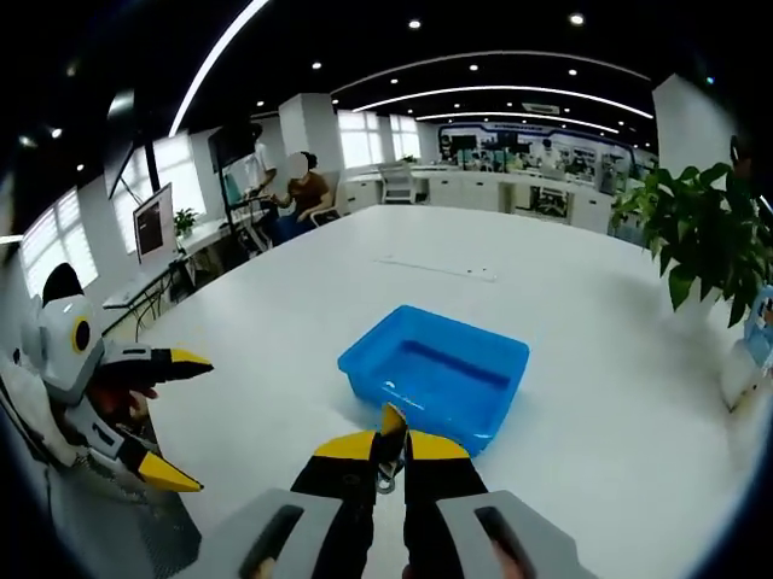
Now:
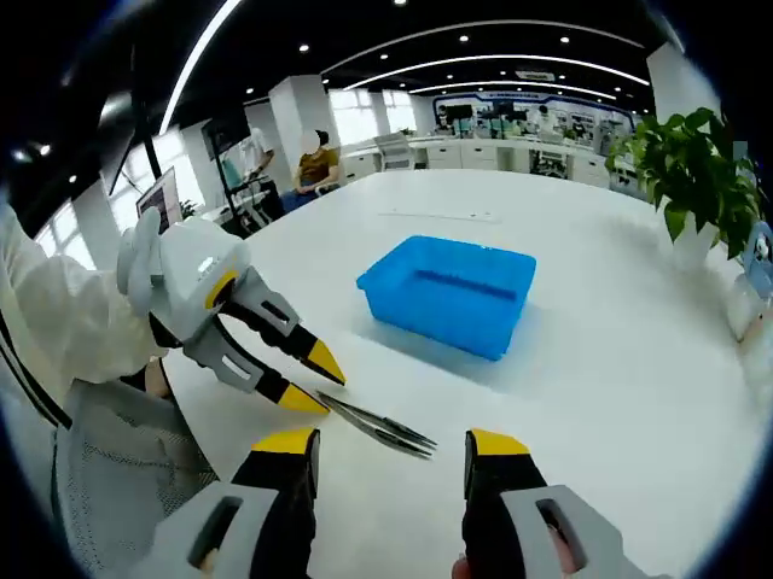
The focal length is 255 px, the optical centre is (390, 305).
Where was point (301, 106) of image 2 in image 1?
[309, 125]
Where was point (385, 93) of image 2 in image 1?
[393, 118]
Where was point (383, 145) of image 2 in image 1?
[386, 172]
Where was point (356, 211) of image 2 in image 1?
[350, 253]
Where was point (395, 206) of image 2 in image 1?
[390, 252]
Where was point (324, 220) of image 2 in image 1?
[316, 259]
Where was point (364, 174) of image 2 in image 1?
[362, 204]
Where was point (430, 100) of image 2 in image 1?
[436, 128]
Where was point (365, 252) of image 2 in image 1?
[354, 309]
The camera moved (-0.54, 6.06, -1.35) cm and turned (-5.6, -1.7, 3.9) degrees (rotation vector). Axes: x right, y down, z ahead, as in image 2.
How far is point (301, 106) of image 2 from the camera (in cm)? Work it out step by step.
Same point in image 1: (309, 125)
Lens distortion: too large to triangulate
Depth ≈ 298.1 cm
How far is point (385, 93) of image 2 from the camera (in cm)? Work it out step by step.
Same point in image 1: (393, 118)
Lens distortion: too large to triangulate
Depth ≈ 432.3 cm
